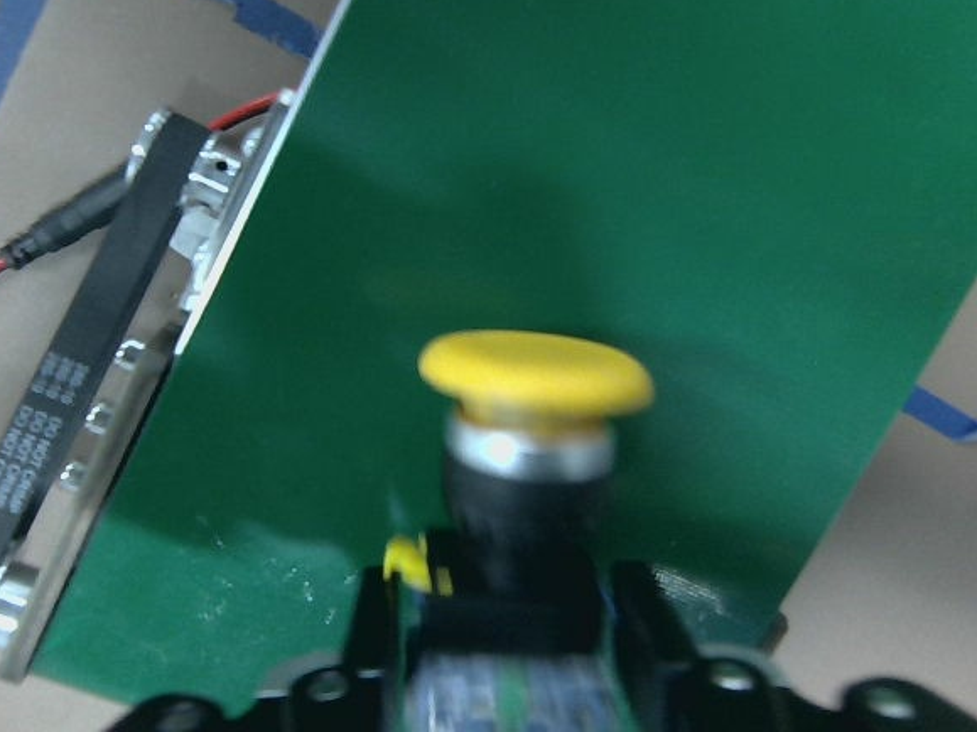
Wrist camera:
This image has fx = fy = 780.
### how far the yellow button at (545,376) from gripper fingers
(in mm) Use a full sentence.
From the fingertips, the distance to the yellow button at (545,376) comes to 53 millimeters.

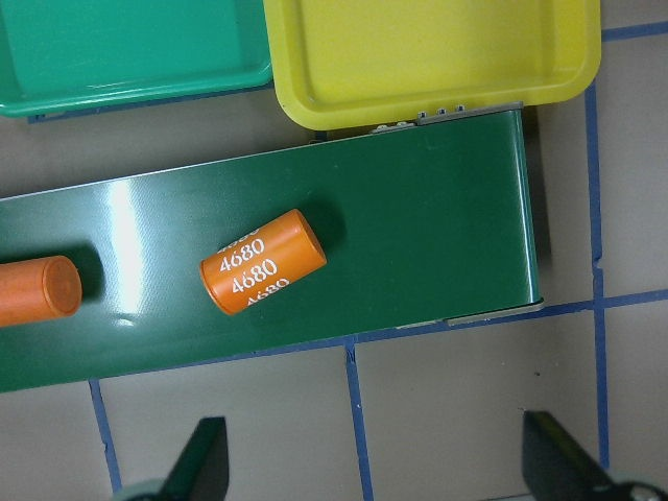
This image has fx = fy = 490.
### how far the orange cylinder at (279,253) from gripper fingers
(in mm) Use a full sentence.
From the fingertips, the distance to the orange cylinder at (279,253) comes to 199 millimeters.

